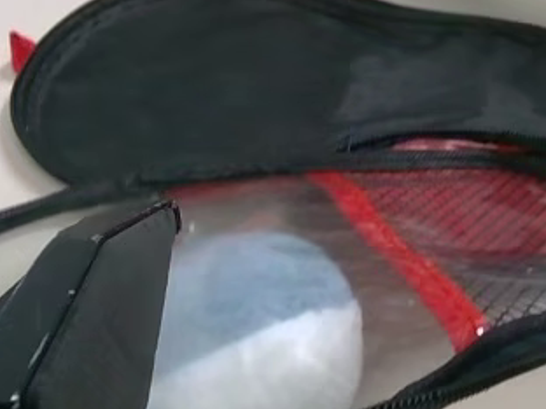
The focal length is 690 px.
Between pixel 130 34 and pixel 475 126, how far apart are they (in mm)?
192

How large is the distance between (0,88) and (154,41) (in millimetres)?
86

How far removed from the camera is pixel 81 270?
75 mm

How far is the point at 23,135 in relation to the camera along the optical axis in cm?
31.8

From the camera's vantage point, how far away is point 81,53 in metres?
0.361

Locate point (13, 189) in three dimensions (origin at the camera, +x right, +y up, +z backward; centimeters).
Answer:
(-11.3, 0.7, -31.7)

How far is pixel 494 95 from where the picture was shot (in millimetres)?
306

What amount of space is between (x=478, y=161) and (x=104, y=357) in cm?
20.6

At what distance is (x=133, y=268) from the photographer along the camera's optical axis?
0.087 meters

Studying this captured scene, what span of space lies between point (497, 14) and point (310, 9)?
102 millimetres

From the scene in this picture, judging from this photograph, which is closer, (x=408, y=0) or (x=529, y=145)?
(x=529, y=145)

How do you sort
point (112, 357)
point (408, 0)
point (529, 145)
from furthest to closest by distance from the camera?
1. point (408, 0)
2. point (529, 145)
3. point (112, 357)

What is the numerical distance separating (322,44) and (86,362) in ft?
0.987

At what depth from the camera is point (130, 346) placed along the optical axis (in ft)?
0.276

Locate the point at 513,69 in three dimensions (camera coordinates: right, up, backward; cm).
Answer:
(11.5, 6.5, -31.7)

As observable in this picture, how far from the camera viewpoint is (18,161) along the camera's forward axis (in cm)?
33.1

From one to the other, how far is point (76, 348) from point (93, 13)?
0.342m

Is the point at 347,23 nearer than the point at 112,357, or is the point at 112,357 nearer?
the point at 112,357

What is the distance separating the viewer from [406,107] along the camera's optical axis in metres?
0.306

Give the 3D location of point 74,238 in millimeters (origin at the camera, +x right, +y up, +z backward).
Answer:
(-22, -4, -82)

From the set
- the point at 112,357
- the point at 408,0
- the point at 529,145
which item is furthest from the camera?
the point at 408,0

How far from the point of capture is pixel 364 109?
0.310 metres
